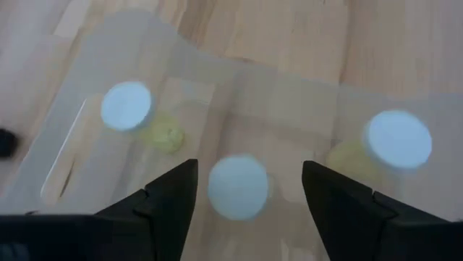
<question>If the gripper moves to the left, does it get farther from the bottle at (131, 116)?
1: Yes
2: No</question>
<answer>2</answer>
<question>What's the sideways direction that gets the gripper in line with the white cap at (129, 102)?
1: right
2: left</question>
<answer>2</answer>
